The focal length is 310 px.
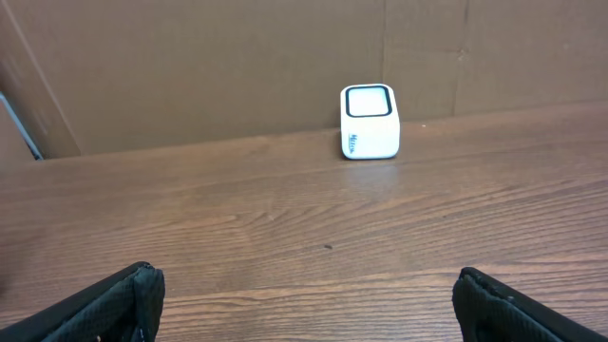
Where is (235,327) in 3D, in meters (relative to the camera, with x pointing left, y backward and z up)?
(0.061, -0.266, -0.135)

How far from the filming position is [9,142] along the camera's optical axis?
2.078 ft

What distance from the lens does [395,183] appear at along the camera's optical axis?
1.403 ft

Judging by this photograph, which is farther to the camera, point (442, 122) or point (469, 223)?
point (442, 122)

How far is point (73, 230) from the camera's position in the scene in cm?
40.8

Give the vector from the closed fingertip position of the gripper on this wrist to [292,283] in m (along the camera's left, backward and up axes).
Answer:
(0.012, -0.204, -0.075)

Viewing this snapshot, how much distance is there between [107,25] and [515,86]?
0.768 m

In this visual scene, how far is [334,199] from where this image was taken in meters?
0.409

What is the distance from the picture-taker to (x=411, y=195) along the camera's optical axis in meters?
0.402

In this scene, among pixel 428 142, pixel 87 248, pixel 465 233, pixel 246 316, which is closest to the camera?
pixel 246 316

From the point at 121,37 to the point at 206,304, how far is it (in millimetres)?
512

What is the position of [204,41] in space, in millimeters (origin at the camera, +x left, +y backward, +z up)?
(182, -554, 236)

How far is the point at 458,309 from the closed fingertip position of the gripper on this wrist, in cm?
4.8

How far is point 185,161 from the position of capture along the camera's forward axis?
553 mm

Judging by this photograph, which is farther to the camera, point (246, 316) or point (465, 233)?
point (465, 233)

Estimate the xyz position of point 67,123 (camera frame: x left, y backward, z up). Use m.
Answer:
(0.497, -0.639, 0.101)

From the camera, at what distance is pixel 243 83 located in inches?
23.35

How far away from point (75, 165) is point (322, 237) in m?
0.524

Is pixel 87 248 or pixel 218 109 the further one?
pixel 218 109

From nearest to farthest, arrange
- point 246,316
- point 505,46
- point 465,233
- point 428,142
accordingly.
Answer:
1. point 246,316
2. point 465,233
3. point 428,142
4. point 505,46

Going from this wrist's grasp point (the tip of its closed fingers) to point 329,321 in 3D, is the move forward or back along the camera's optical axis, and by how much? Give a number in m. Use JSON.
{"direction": "forward", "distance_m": 0.166}

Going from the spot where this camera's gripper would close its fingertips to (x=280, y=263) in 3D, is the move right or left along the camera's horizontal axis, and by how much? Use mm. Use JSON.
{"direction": "left", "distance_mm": 25}

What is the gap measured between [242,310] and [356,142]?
0.985 ft

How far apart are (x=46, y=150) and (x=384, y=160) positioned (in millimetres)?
721

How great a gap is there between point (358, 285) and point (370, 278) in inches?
0.54

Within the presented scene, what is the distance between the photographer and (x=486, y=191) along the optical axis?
392 millimetres

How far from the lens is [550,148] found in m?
0.465
